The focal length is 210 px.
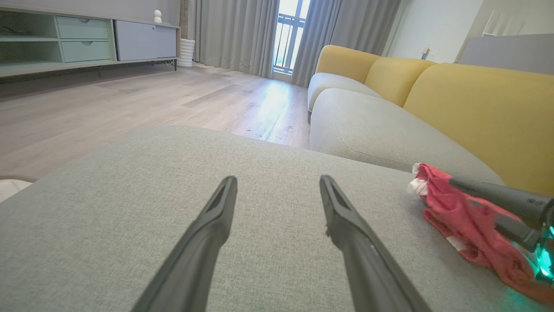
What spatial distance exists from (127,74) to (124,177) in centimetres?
237.4

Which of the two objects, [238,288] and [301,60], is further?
[301,60]

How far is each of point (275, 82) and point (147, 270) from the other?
3.370 meters

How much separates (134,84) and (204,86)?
25.20 inches

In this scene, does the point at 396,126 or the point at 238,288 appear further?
the point at 396,126

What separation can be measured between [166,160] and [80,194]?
0.341 ft

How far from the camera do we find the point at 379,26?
2995mm

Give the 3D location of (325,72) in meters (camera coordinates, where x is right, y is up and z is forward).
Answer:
(0.605, 1.154, 2.616)

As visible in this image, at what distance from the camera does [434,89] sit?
1191mm

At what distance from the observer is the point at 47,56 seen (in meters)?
1.294

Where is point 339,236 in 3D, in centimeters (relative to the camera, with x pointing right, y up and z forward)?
(2.4, -2.8, 8.2)

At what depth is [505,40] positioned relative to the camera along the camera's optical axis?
1104mm

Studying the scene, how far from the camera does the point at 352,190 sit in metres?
0.308

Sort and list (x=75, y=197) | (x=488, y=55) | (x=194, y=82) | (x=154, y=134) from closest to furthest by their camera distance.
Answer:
(x=75, y=197) → (x=154, y=134) → (x=488, y=55) → (x=194, y=82)

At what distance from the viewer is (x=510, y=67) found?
1.049m

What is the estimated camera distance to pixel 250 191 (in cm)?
26.6

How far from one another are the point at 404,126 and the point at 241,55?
3.260 m

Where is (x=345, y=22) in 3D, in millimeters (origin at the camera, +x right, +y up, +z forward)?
(1002, 2076, 3034)

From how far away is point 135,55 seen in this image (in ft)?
6.204

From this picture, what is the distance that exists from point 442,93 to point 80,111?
79.26 inches

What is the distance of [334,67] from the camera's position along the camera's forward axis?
8.394 feet

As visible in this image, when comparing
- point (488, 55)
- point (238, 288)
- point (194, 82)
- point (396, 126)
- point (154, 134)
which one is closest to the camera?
point (238, 288)
